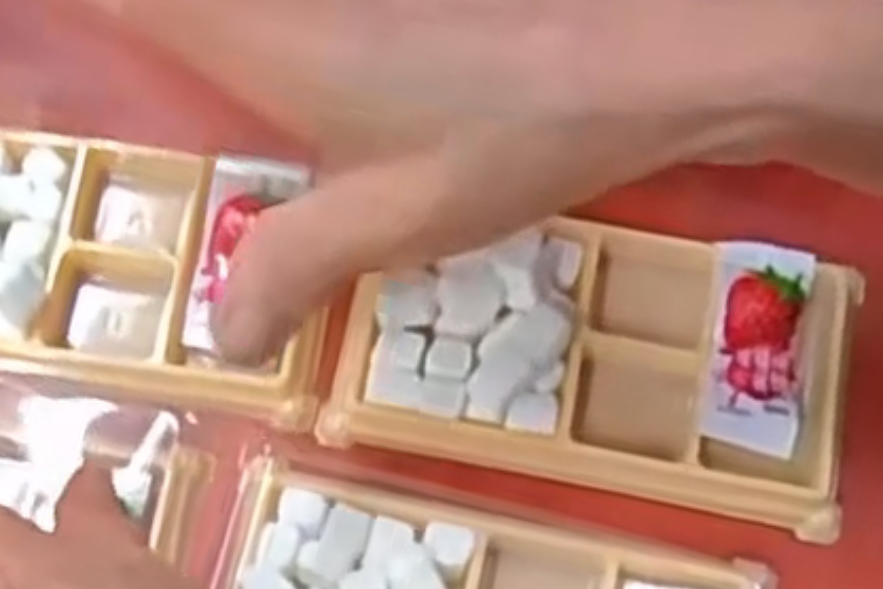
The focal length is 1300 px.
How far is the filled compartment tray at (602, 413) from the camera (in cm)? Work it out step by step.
Endpoints: (347, 314), (842, 414)
Physical size ~ 13.4 cm
Apparent size = sqrt((842 - 347)**2 + (414 - 314)**2) = 505 px
Depth = focal length * physical size / apparent size = 1300 * 13.4 / 505 = 34.5 cm
